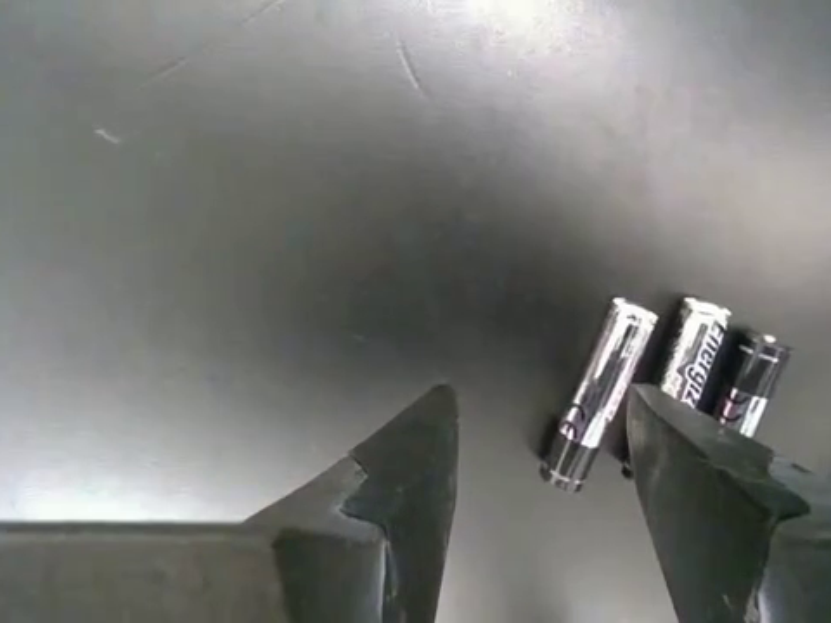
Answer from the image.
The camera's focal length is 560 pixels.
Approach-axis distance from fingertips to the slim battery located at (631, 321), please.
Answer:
2.4 cm
